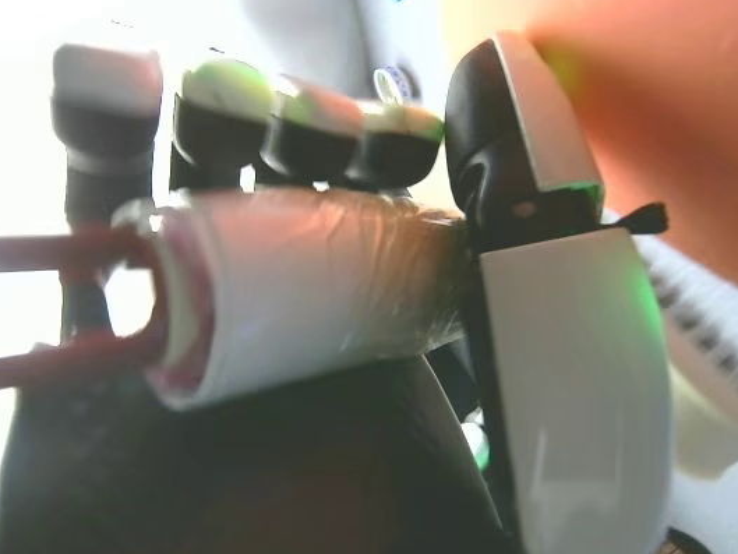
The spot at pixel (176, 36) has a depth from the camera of 17.7 inches.
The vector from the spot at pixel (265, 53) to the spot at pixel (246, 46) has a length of 0.8 inches.
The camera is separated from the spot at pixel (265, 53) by 19.2 inches.
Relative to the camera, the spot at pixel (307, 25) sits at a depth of 19.3 inches.
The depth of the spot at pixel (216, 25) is 18.1 inches.
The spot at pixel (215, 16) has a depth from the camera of 17.9 inches.
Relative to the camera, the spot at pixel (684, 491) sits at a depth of 13.7 inches.
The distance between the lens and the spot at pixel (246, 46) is 18.8 inches.
